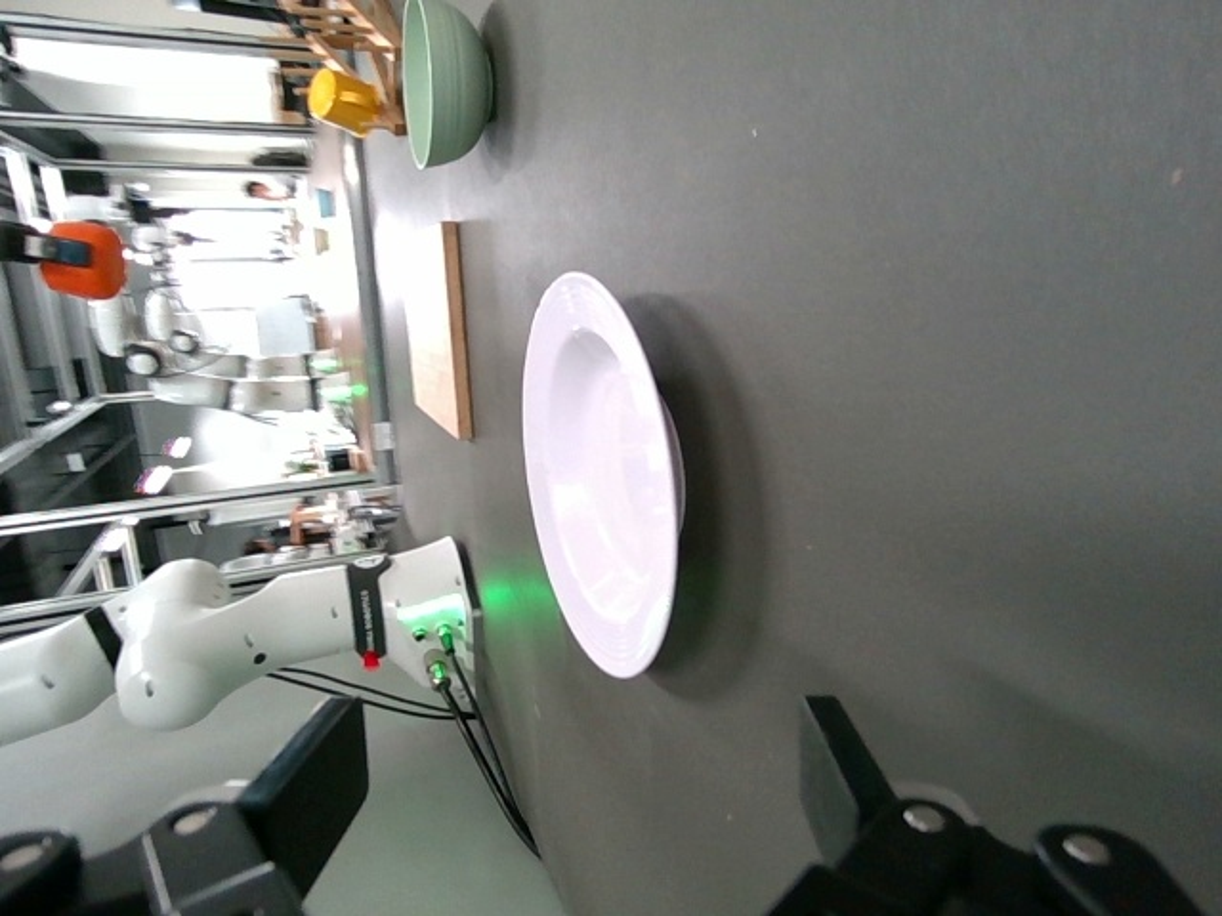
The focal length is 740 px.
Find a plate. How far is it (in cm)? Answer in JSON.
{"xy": [604, 466], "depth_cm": 43.3}
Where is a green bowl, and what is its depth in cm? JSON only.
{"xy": [447, 71], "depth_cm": 55.9}
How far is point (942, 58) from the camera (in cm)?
20.1
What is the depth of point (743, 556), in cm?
32.6
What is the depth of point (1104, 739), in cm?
18.0
